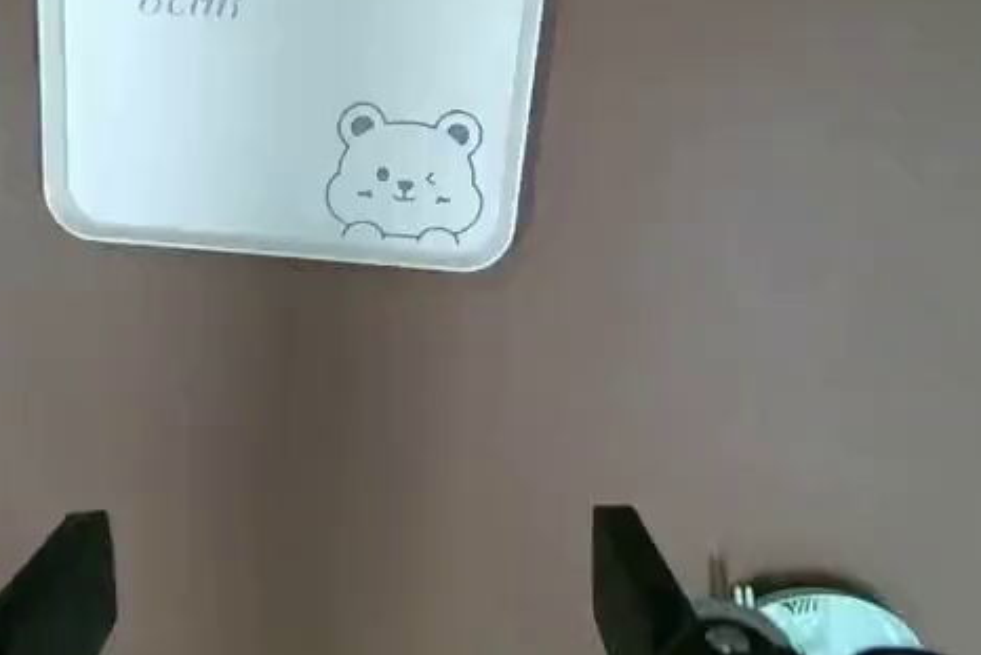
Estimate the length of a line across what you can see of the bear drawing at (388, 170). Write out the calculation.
Real size ≈ 8.8 cm
Edge pixels: (339, 166), (473, 178)
Apparent size = √((473 − 339)² + (178 − 166)²) = 135 px
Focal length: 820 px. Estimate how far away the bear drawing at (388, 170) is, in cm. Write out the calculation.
Distance = focal length × real size / apparent size = 820 × 8.8 / 135 = 53.5 cm
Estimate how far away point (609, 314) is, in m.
0.558
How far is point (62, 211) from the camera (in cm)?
54.3
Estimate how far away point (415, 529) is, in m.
0.604
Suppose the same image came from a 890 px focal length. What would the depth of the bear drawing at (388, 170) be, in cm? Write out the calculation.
Distance = focal length × real size / apparent size = 890 × 8.8 / 135 = 58.0 cm
